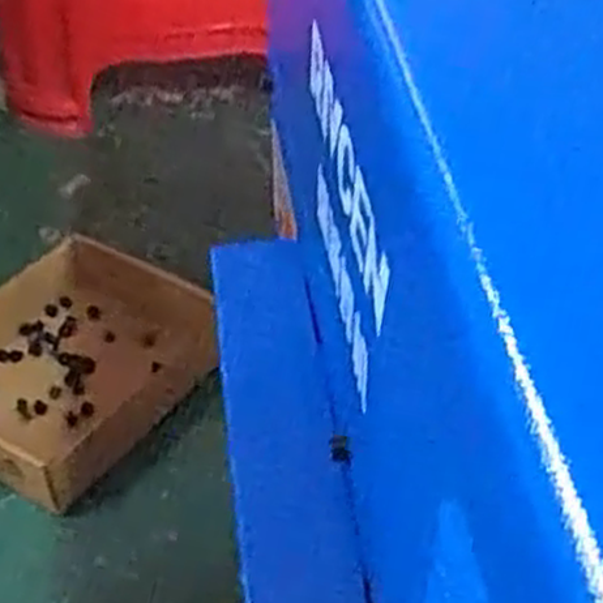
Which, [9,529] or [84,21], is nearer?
[9,529]

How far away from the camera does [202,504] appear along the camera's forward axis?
75.7 cm

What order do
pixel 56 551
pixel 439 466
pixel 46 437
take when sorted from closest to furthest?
1. pixel 439 466
2. pixel 56 551
3. pixel 46 437

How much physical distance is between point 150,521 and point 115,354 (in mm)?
188

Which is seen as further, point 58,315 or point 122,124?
point 122,124

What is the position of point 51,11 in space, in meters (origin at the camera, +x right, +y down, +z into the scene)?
(-0.276, -0.319, 1.183)

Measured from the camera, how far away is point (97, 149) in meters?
1.125

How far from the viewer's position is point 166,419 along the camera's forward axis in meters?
0.804

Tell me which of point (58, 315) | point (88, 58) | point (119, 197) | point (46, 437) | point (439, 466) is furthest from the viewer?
point (88, 58)

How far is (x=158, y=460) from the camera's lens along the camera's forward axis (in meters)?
0.787

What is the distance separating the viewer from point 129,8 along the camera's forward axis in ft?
3.660

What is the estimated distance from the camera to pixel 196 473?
2.543ft

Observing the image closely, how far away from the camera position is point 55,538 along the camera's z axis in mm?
740

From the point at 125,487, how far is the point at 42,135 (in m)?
0.496

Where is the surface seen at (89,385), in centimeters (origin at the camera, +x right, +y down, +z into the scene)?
(-17.4, 7.0, 85.0)

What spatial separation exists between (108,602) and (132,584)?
0.066 ft

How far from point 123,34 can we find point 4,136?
0.167 m

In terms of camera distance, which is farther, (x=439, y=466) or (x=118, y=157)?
(x=118, y=157)

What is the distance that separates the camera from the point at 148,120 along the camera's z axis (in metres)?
1.184

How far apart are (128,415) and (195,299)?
0.420 ft

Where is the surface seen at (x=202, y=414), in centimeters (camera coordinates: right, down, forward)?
(-7.7, 8.8, 80.1)

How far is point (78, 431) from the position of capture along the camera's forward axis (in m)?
0.809

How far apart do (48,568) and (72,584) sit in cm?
2.1
